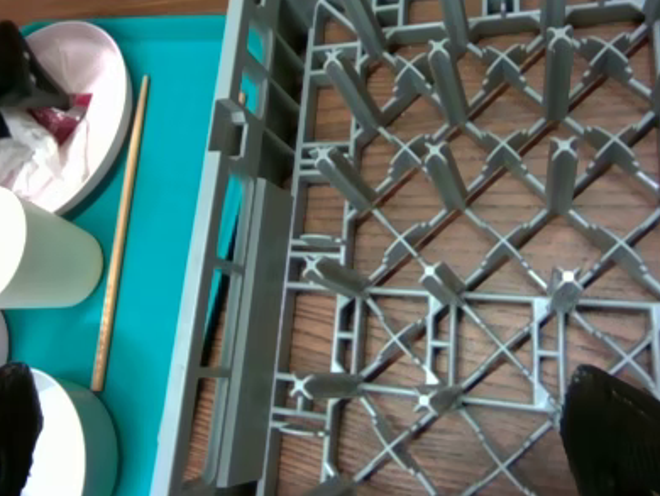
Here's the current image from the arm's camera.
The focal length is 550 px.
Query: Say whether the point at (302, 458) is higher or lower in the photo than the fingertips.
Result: lower
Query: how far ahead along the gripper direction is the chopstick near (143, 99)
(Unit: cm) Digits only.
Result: 35.7
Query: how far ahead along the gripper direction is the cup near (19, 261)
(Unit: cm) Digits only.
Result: 20.5
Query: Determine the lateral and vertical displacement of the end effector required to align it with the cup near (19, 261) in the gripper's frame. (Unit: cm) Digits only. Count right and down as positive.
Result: -16.7, 10.1
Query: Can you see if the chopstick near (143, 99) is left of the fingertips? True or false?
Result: true
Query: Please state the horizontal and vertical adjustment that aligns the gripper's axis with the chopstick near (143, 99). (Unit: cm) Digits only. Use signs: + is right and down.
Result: -12.7, 4.3
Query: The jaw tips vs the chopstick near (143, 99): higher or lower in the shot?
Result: lower
